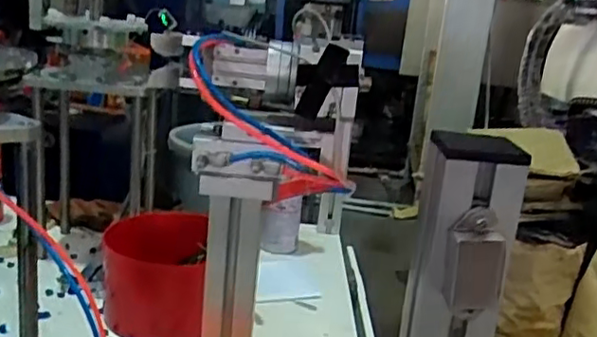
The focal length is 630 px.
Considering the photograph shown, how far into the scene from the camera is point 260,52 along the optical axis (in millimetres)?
472

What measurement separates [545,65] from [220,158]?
2.237 meters

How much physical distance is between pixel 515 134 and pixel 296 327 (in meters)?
1.743

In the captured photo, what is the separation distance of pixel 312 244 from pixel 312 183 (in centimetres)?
56.0

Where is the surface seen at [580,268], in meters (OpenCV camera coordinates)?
(0.861, 0.304, 1.934)

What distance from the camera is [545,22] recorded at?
2316 mm

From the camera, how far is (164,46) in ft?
1.536

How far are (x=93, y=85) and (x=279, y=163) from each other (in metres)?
0.455

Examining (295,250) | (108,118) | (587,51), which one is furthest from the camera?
(587,51)

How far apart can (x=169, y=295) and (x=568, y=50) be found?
207.2 cm

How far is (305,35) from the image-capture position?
0.521m

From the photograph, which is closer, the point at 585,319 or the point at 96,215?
the point at 96,215

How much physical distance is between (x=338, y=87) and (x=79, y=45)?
1.634 feet

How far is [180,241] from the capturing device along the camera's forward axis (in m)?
0.784

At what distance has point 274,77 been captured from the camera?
1.584 feet

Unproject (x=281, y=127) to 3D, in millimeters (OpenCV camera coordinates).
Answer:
(-12, -30, 470)

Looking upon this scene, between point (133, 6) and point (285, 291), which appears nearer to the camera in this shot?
point (285, 291)

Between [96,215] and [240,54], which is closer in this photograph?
[240,54]

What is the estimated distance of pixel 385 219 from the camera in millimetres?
2923

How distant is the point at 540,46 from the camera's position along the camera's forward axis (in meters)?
2.427

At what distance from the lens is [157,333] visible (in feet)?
2.488

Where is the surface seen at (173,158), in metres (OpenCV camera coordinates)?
(-0.479, -0.040, 2.433)

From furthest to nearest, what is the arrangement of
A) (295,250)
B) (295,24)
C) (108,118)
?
(108,118), (295,250), (295,24)
